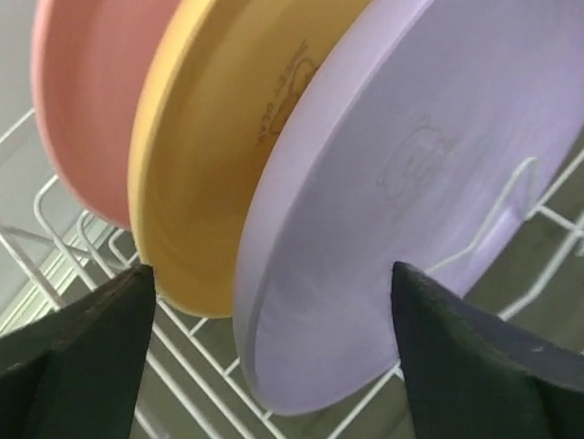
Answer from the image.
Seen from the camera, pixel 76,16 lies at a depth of 0.166 m.
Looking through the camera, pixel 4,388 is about 0.067 m away.
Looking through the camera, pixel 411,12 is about 0.108 m away.
